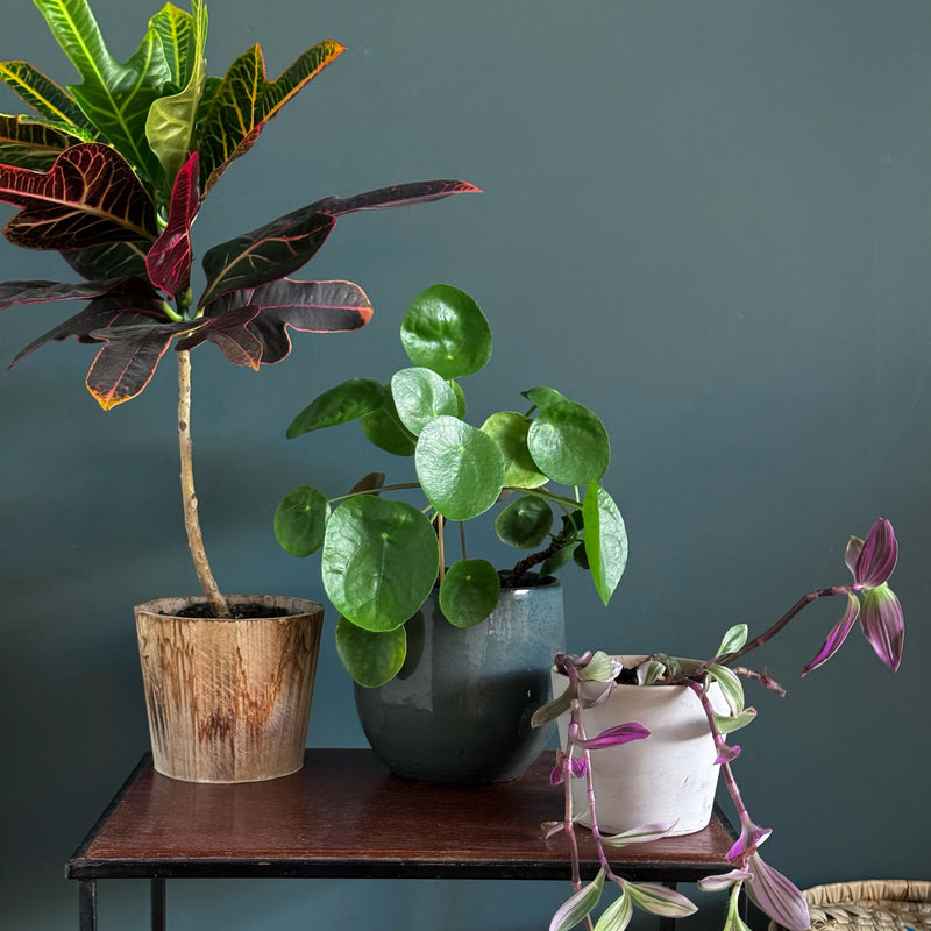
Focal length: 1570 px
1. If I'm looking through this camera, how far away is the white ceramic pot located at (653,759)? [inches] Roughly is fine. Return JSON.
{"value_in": 43}
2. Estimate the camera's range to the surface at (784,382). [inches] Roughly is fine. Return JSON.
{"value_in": 57}
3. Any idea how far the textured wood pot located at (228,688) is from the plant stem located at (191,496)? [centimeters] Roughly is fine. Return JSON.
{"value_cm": 15}
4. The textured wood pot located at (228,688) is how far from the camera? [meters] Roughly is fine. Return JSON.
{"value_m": 1.20}
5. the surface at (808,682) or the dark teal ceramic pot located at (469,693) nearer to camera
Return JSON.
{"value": "dark teal ceramic pot located at (469,693)"}
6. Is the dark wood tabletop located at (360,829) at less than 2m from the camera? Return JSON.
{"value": true}
